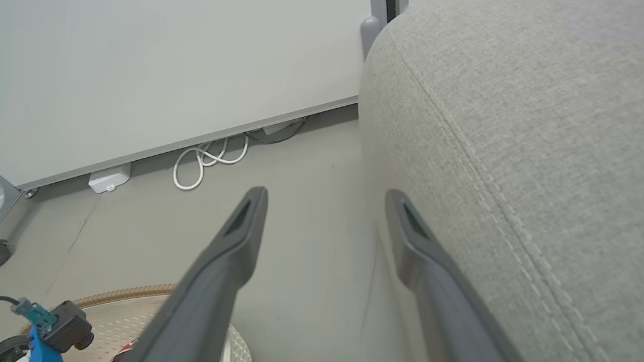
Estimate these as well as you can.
what is distance between the seat at x=551, y=148 and point x=12, y=275
Measure in cm. Answer: 96.6
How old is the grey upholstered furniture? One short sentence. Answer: I can't tell its age from the photo.
From the camera, how far is point x=25, y=88 (cm)? Answer: 57.6
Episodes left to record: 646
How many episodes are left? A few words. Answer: 646 episodes left
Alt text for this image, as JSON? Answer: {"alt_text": "Open gripper fingers above a grey floor, beside grey stitched upholstery, with a white panel and a white cable behind"}
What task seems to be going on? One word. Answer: Unclear
From the camera, how far is the seat at x=551, y=148 (cm)? Answer: 13.0
